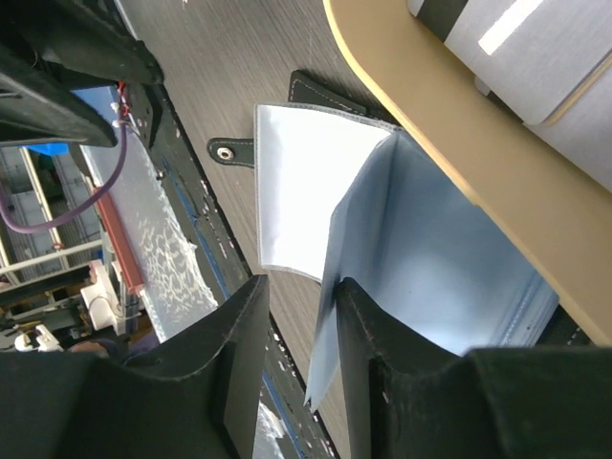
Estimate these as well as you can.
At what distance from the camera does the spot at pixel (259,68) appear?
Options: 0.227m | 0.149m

0.227m

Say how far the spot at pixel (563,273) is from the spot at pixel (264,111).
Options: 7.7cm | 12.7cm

12.7cm

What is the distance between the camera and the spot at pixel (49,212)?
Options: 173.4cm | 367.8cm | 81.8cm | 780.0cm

367.8cm

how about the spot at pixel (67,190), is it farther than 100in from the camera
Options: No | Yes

Yes

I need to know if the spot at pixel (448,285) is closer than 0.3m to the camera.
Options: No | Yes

Yes

